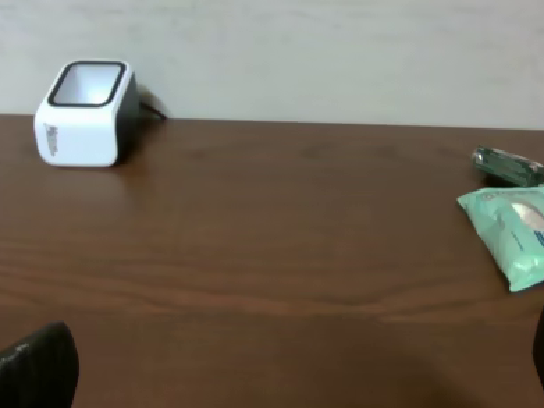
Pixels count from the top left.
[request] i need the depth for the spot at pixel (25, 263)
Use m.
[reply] Estimated at 0.378 metres.
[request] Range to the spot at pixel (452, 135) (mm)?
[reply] Looks like 576 millimetres.
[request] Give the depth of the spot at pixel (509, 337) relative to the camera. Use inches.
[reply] Looks like 12.0 inches.
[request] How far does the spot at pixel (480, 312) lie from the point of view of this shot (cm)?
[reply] 32.2 centimetres.
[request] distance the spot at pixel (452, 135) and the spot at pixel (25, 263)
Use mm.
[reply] Around 500 millimetres, point to point.
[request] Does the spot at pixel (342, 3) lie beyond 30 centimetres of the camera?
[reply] Yes.
